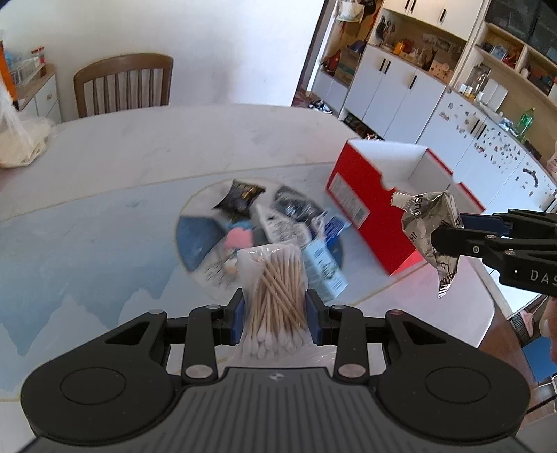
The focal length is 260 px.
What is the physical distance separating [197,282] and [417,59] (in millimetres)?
2293

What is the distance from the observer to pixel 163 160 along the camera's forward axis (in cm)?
40.6

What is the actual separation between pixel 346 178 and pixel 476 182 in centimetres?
158.8

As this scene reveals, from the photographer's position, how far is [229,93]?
3.884 ft

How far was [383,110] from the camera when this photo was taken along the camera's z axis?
181.9 cm

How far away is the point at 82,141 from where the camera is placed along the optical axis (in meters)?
0.39

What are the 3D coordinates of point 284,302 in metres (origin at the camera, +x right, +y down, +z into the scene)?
(0.005, 0.031, 0.135)

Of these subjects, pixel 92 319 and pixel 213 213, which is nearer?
pixel 92 319

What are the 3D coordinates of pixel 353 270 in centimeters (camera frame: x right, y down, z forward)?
(11.7, 4.1, 38.3)

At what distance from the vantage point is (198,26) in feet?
2.65

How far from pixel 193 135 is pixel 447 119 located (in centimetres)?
175.0

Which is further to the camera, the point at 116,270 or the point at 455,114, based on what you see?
the point at 455,114

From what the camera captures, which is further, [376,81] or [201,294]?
[376,81]

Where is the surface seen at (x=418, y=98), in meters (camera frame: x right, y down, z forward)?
(1.052, -1.060, 1.511)

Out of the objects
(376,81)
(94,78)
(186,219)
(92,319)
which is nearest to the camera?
(92,319)

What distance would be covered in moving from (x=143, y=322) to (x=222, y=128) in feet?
1.65

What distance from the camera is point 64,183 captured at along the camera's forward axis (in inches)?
12.77

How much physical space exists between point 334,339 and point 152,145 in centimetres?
45.8

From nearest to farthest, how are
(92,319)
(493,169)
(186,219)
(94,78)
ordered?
(92,319) → (186,219) → (94,78) → (493,169)

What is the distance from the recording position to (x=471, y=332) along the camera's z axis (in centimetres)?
35.6

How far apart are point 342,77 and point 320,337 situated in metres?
2.60

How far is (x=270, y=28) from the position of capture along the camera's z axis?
96.7 centimetres

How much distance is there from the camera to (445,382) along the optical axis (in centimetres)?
5.1
